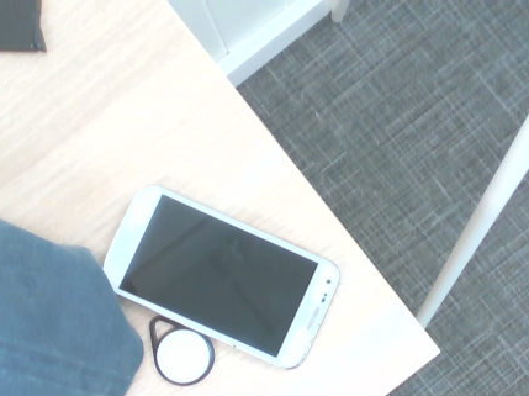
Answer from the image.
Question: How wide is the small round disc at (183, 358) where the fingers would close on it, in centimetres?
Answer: 4.2 cm

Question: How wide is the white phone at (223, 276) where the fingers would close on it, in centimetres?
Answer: 7.6 cm

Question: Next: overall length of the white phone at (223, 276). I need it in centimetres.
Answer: 14.6 cm

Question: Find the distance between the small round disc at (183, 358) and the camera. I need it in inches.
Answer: 19.1 in

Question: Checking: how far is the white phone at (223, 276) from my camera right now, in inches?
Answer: 19.1 in

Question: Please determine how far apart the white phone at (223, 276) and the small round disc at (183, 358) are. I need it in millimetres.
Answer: 59 mm

